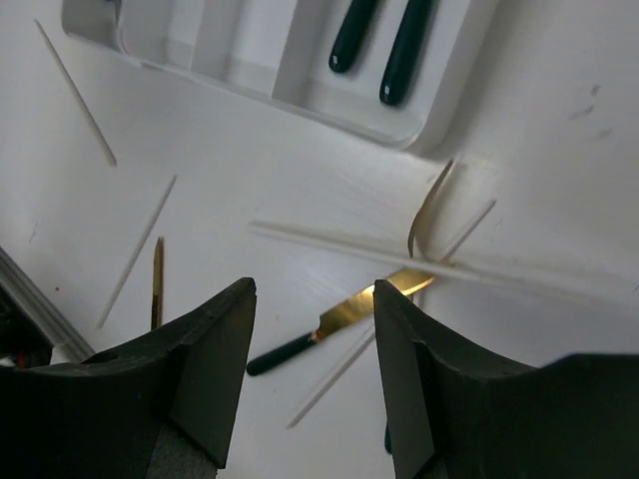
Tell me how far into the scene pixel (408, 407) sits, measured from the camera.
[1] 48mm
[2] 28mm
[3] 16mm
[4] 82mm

[4] 82mm

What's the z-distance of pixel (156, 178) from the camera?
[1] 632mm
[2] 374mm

[2] 374mm

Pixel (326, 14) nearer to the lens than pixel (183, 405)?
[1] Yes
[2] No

[2] No

